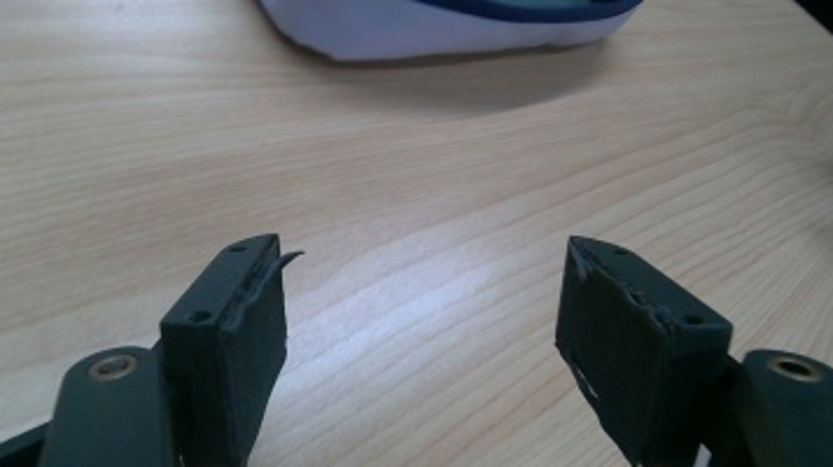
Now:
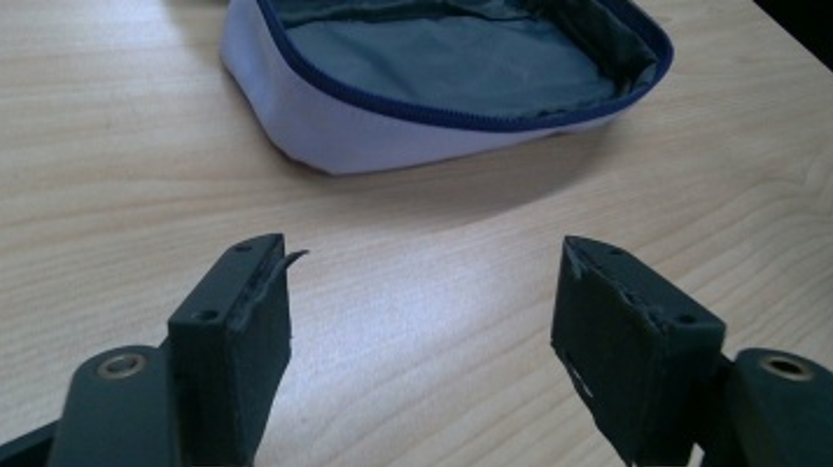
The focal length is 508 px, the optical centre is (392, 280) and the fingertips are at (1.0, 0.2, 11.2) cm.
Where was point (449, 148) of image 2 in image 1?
[452, 38]
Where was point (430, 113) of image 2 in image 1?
out of view
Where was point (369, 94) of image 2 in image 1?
out of view
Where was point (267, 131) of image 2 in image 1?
[272, 19]
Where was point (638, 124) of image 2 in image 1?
[628, 50]
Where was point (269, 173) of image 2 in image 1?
[274, 60]
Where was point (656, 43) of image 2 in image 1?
out of view
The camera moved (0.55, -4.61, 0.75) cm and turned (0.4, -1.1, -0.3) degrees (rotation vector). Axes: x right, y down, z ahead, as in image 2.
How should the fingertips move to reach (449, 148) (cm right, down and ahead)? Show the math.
Same point in image 1: (452, 38)
Lens distortion: small
With the camera's turn undone = (452, 38) rotated by (-0.4, 1.1, 0.3) degrees = (463, 42)
Disparity in y = 42 - 148 = -106 px
Pixels from centre = 42 - 280 = -238 px
Depth = (focal length * move down - pixels from centre * move ahead) / disparity = (508 * (-4.61) - (-238) * 0.75) / (-106) = (-2341.88 - (-178.5)) / (-106) = -2163.38 / (-106) = 20.4 cm
Right of the camera = (x - centre x) * depth / focal length = (449 - 392) * 20.4 / 508 = 2.3 cm
Down from the camera = (y - centre y) * depth / focal length = (148 - 280) * 20.4 / 508 = -5.3 cm
From the fingertips = (right, down, depth) - fingertips = (2.3, -5.3, 20.4) - (1.0, 0.2, 11.2) = (1.3, -5.5, 9.2) cm
Is that point where the fingertips would close? no
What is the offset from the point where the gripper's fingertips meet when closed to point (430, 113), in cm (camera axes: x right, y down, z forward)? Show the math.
Same point in image 1: out of view, so can't triangulate
Depth ~ 17.9 cm
Right of the camera = (x - centre x) * depth / focal length = (430 - 392) * 17.9 / 508 = 1.3 cm
Down from the camera = (y - centre y) * depth / focal length = (113 - 280) * 17.9 / 508 = -5.9 cm
From the fingertips = (right, down, depth) - fingertips = (1.3, -5.9, 17.9) - (1.0, 0.2, 11.2) = (0.3, -6.1, 6.7) cm
Is that point where the fingertips would close? no
